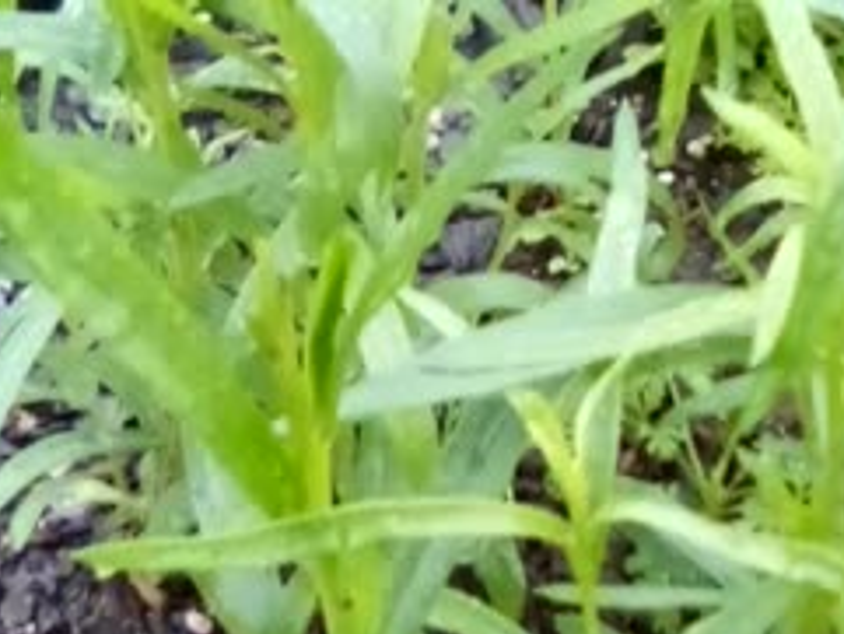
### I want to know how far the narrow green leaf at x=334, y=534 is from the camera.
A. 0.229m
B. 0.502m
B

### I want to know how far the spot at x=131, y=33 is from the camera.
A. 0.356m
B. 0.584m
B

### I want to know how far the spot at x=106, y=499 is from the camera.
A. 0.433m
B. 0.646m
B

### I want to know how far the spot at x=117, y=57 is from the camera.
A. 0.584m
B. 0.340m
A

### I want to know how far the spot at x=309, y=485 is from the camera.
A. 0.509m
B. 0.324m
A

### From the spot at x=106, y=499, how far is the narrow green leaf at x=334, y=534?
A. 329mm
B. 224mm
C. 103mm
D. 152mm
D

